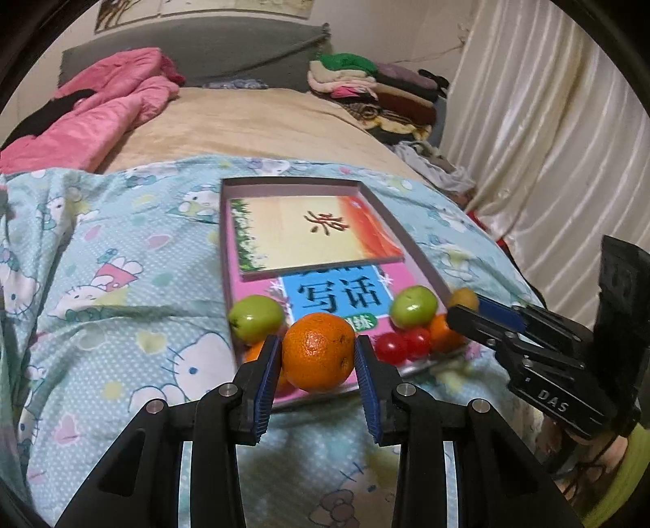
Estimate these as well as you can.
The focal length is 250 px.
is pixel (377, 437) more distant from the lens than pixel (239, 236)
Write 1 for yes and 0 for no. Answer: 0
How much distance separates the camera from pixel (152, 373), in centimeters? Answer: 15.8
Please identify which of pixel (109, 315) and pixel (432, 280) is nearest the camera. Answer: pixel (109, 315)
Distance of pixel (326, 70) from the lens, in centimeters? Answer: 130.1
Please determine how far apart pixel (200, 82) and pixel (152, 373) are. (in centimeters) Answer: 191.9
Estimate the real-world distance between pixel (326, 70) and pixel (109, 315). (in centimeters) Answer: 187.5
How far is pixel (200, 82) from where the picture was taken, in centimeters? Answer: 120.3
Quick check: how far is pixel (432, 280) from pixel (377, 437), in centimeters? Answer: 24.1
